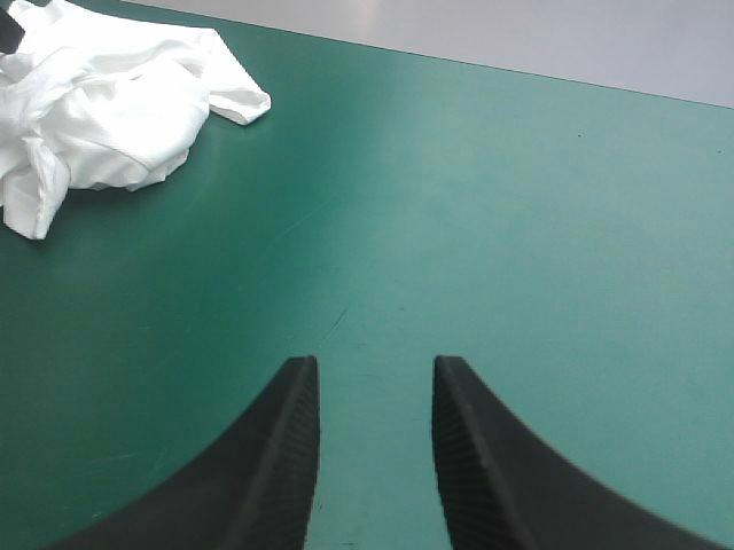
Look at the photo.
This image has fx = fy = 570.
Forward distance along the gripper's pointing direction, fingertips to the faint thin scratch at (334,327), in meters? 0.198 meters
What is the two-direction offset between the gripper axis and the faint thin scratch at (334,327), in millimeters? Left by 21 millimeters, down by 91 millimeters
